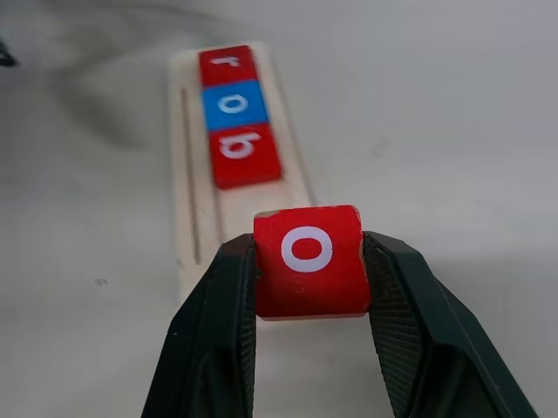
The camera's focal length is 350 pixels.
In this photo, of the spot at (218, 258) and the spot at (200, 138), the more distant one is the spot at (200, 138).
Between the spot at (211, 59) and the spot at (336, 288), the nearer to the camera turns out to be the spot at (336, 288).
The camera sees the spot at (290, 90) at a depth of 7.8 in.
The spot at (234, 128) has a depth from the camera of 6.7 in.
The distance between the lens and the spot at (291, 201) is 6.3 in.
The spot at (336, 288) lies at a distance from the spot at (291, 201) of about 3.1 in.
